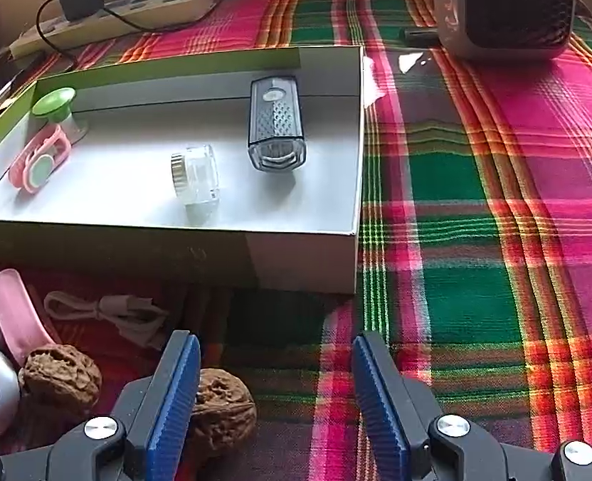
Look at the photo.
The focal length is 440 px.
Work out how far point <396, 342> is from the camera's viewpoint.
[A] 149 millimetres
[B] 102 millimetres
[A]
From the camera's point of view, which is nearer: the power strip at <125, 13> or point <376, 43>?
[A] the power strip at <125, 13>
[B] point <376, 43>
[B]
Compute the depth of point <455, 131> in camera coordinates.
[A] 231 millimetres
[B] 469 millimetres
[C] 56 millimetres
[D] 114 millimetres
[A]
